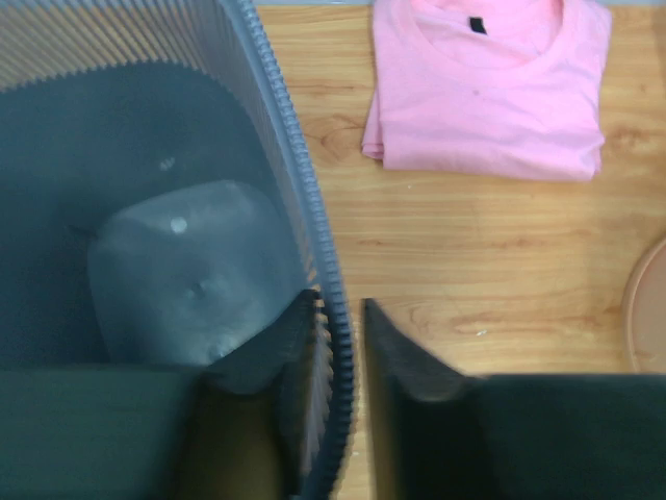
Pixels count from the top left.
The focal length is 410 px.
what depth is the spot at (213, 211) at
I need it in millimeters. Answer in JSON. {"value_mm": 252}
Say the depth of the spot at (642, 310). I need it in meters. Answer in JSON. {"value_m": 0.403}
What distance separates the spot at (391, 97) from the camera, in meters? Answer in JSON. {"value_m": 0.411}
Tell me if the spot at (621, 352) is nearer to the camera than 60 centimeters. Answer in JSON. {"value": true}
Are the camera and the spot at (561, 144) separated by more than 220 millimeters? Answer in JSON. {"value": true}
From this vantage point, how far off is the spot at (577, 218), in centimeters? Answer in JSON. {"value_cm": 41.3}
